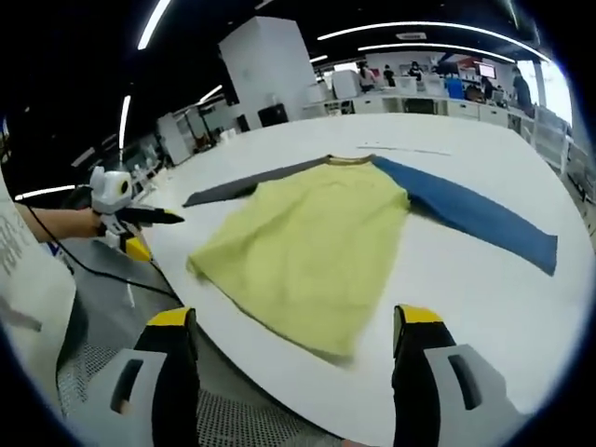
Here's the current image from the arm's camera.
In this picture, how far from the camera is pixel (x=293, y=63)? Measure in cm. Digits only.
242.5
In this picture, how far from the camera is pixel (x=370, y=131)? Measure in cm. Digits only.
63.8
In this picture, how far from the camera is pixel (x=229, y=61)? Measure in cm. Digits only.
246.7
